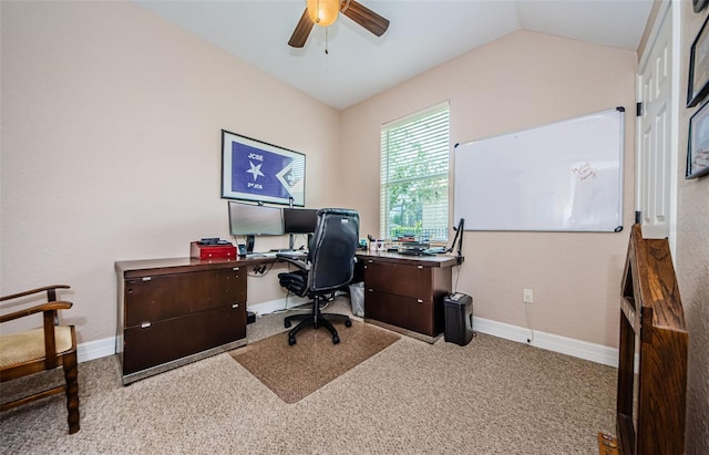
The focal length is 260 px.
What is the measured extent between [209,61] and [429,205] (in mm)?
2721

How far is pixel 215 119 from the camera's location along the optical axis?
2.58 m

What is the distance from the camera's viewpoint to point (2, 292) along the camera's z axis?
165cm

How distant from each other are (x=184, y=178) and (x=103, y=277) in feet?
3.28

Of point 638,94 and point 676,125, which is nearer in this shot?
point 676,125

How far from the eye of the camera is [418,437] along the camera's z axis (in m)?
1.25

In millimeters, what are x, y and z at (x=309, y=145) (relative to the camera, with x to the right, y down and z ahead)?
(-612, -1117, 3516)

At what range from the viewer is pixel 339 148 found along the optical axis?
156 inches

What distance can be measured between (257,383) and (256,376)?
81 mm

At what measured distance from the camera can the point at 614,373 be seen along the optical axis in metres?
1.79

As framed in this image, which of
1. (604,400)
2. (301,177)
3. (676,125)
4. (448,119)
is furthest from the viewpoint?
(301,177)

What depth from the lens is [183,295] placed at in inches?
72.3

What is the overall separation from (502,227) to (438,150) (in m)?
1.11

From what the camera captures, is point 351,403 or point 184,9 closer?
point 351,403

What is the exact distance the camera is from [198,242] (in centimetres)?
228

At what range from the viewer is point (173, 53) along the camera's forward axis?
91.6 inches

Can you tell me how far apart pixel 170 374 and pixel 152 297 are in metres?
0.54

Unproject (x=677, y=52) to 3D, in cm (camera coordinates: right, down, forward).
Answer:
(139, -75, 111)

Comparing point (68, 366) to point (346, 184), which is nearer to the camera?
point (68, 366)

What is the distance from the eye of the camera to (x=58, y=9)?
1.80 meters

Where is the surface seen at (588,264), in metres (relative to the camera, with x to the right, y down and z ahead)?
(1.81, 0.28, 1.99)

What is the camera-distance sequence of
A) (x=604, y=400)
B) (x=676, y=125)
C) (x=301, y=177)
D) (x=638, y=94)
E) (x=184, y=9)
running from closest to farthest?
(x=676, y=125) < (x=604, y=400) < (x=638, y=94) < (x=184, y=9) < (x=301, y=177)

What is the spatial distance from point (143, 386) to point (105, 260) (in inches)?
41.0
